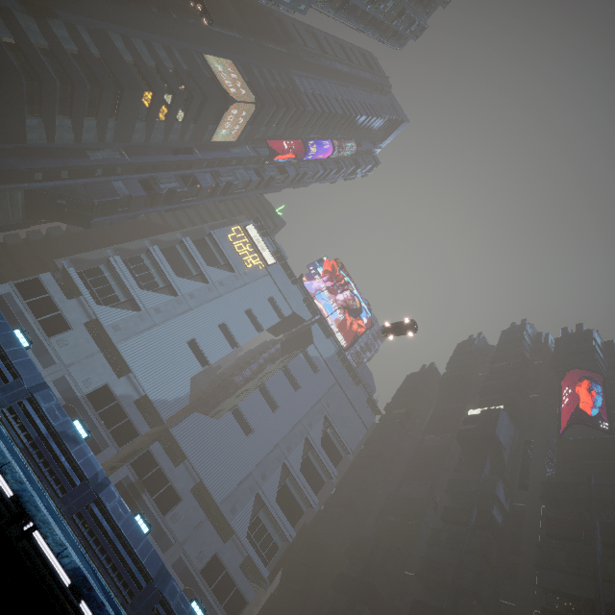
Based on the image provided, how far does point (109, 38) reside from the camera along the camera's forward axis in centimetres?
3750

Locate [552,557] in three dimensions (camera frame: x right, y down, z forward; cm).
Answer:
(2349, 2404, 2953)

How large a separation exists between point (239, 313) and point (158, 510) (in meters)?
29.8

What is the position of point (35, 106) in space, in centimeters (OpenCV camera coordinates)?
(-2921, -2158, 3297)

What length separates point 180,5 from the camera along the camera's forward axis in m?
42.8

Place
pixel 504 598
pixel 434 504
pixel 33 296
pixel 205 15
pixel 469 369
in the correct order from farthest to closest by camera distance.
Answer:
1. pixel 469 369
2. pixel 434 504
3. pixel 33 296
4. pixel 205 15
5. pixel 504 598

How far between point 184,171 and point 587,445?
2847 inches

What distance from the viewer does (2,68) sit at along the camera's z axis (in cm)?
2856

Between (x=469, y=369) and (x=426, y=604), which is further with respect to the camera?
(x=469, y=369)

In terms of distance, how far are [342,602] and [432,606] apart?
12.3m

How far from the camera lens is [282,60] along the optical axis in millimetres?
59094

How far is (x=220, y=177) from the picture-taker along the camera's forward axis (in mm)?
56688

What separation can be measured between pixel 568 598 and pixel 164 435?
4650 centimetres

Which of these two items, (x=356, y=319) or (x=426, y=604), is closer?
(x=426, y=604)

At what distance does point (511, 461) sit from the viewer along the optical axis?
45344mm

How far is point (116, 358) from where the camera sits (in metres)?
42.6

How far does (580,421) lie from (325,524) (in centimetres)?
4293

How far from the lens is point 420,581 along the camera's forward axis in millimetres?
35375

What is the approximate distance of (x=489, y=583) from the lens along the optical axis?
107ft

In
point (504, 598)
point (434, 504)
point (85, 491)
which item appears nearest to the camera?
point (85, 491)

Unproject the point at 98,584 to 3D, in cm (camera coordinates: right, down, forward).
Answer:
(-348, 462, 512)

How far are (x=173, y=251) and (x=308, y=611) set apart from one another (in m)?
57.6

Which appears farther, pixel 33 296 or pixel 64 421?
pixel 33 296
